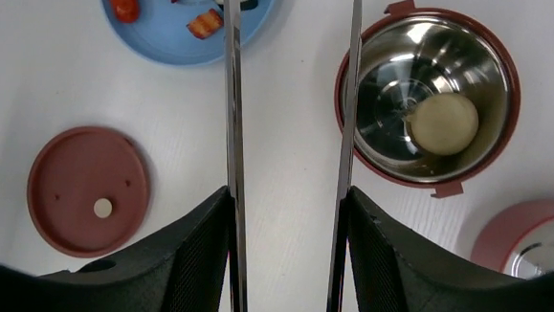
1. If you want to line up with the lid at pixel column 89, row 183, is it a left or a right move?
left
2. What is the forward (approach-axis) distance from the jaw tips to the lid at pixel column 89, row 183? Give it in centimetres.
~15.2 centimetres
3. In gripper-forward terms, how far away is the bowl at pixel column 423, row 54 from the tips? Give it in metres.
~0.216 metres
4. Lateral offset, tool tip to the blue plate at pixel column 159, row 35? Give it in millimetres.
left: 148 millimetres
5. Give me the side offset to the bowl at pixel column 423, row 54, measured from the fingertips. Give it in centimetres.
right: 12.8 centimetres
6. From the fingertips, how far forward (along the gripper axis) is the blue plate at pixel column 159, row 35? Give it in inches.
~10.8 inches
